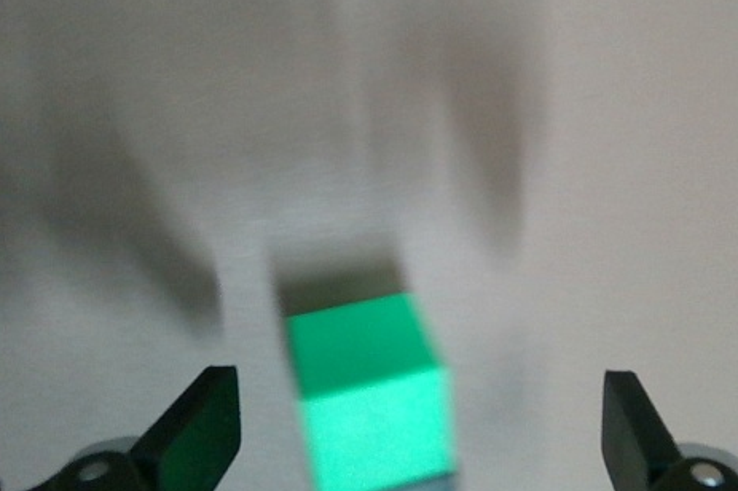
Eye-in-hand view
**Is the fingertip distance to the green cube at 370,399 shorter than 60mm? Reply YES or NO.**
YES

